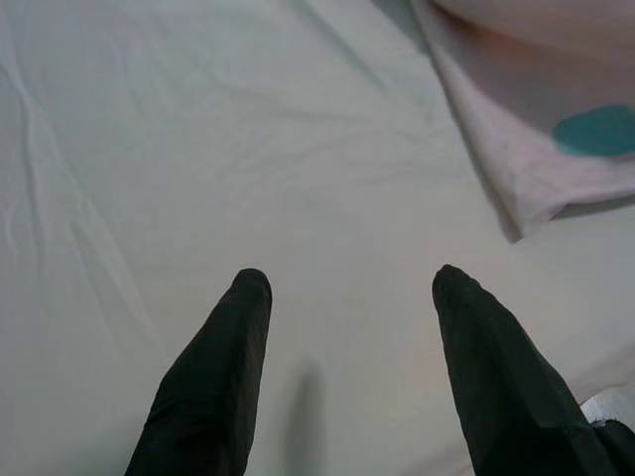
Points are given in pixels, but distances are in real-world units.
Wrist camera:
What's the distance between pixel [29, 241] and pixel [533, 138]?
=> 34.9 cm
Is it pixel [166, 84] or pixel [29, 241] that's closer to the camera?
=> Pixel [29, 241]
Which is nearer to us in this shot, pixel [129, 241] or pixel [580, 379]?
=> Pixel [580, 379]
Is pixel [520, 49] nearer than 52 cm to the camera or not? Write 1 for yes and 0 for no.
=> 1
Measure pixel [129, 241] to pixel [580, 379], straight line.
=> 28.0 cm
How far is pixel [533, 138] from where the picture was taken?
=> 24.1 cm
If I'm looking through this camera, how far away is pixel [123, 331]?
=> 24.7 cm
